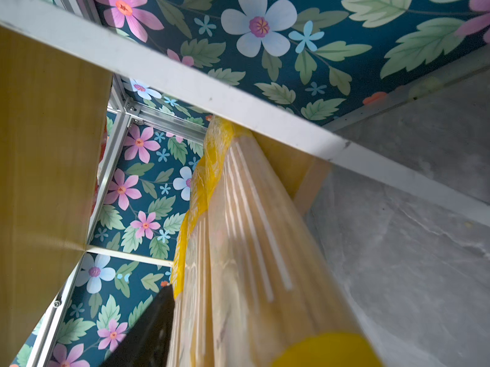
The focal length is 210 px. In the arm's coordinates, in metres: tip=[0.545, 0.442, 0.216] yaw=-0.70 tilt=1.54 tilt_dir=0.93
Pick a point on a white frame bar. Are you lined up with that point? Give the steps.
White frame bar: pixel (205, 89)
Spot straight below the gripper: (489, 360)
Error right in the image ≈ 0.069 m, ignoring height (the point only appears left of the landing spot because of the viewpoint)
Error up in the image ≈ 0.031 m
Image right, in the arm's axes = (cos(yaw), sin(yaw)) = (cos(-0.70), sin(-0.70)) = (0.765, -0.644)
Image up, in the arm's axes = (-sin(yaw), cos(yaw)) = (0.644, 0.765)
Move = error right * image right + error up * image up = 0.069 * (0.765, -0.644) + 0.031 * (0.644, 0.765) = (0.073, -0.021) m
Goal = tip + move = (0.545, 0.442) + (0.073, -0.021) = (0.618, 0.421) m
Distance to move = sqrt(0.073^2 + (-0.021)^2) = 0.076 m
Lined up (within 0.02 m)? 0.076 >= 0.02, so no
